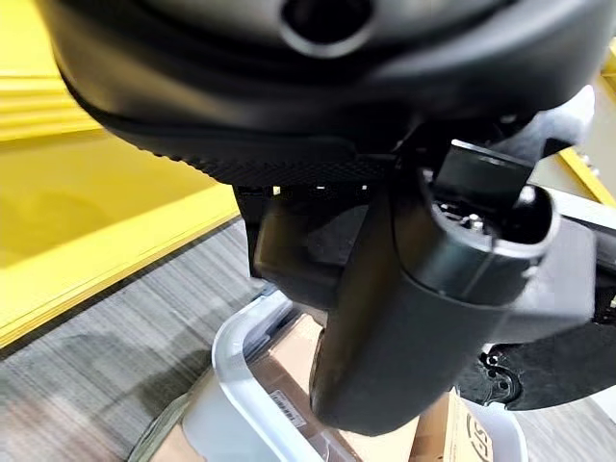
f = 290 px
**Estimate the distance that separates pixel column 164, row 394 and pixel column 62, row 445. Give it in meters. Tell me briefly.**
Roughly 0.175 m.

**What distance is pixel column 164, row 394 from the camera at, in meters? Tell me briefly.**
Around 0.629 m.

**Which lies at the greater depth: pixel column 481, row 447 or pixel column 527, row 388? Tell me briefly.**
It would be pixel column 481, row 447.

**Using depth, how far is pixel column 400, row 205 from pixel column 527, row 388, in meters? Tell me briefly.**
The distance is about 0.151 m.

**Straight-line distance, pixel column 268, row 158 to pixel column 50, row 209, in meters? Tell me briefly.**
Around 0.624 m.

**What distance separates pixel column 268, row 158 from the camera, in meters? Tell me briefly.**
Maybe 0.063 m.

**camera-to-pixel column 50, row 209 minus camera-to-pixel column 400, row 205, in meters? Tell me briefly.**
0.439 m more distance.

